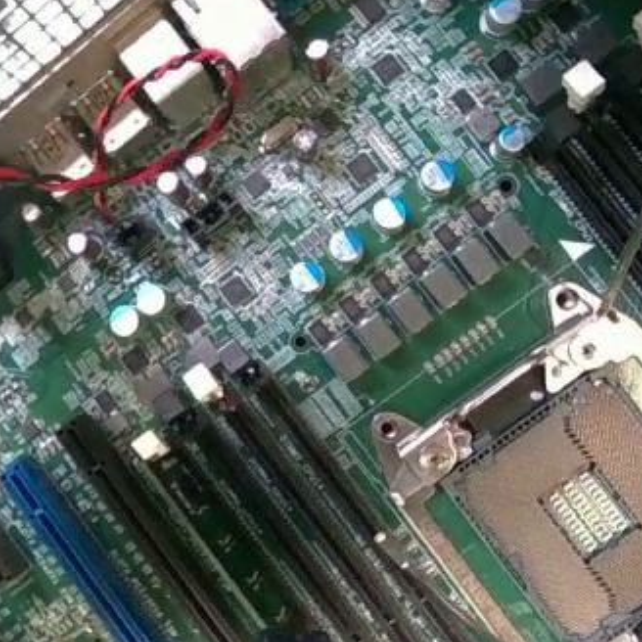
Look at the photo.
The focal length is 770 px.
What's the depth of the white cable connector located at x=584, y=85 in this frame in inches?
7 inches
